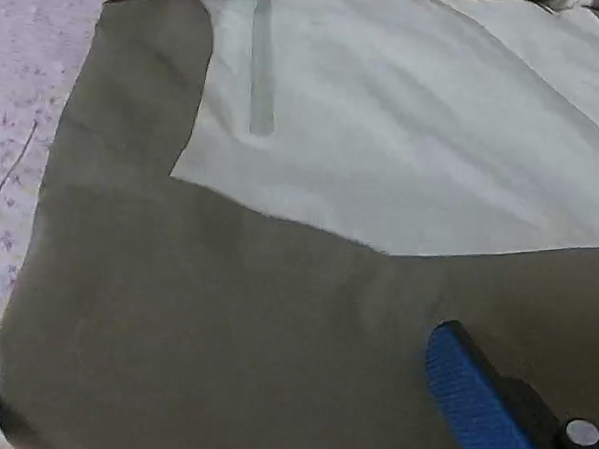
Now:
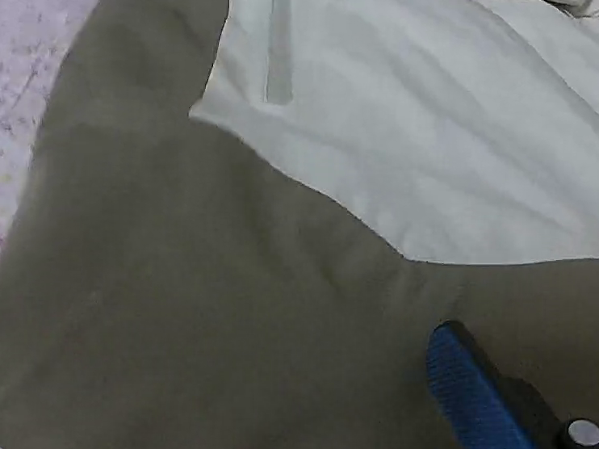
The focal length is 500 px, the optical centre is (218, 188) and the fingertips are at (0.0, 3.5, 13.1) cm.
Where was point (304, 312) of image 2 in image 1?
[296, 323]
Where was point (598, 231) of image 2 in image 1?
[579, 226]
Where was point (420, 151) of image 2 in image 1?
[398, 167]
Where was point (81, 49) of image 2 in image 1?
[78, 98]
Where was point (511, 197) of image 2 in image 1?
[489, 202]
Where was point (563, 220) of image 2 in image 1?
[539, 220]
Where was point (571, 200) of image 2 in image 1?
[551, 199]
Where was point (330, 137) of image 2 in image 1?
[311, 163]
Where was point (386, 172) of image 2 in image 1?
[362, 192]
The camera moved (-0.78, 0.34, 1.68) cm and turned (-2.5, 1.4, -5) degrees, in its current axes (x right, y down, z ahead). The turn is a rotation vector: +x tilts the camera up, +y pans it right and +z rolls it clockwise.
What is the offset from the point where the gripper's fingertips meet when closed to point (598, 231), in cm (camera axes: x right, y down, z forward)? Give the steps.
Match in image 1: (579, 226)
Lens distortion: too large to triangulate
Depth ≈ 14.4 cm
Right of the camera ≈ 14.0 cm
Down from the camera ≈ 1.6 cm
Offset = (right, down, depth) - fingertips = (14.0, 1.6, 14.4) - (0.0, 3.5, 13.1) = (14.0, -1.9, 1.3) cm
Is that point where the fingertips would close? no
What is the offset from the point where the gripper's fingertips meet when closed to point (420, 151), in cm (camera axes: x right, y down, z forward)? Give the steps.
Match in image 1: (398, 167)
Lens distortion: too large to triangulate
Depth ≈ 17.7 cm
Right of the camera ≈ 7.6 cm
Down from the camera ≈ -1.4 cm
Offset = (right, down, depth) - fingertips = (7.6, -1.4, 17.7) - (0.0, 3.5, 13.1) = (7.6, -4.9, 4.6) cm
Is that point where the fingertips would close? no
